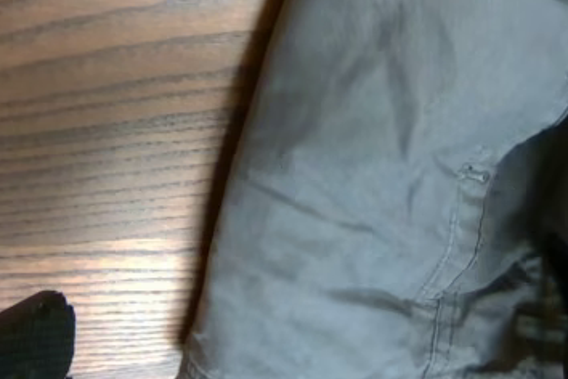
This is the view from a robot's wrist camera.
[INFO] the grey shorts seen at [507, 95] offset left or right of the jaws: 85 mm to the right
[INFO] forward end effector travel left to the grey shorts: 151 mm
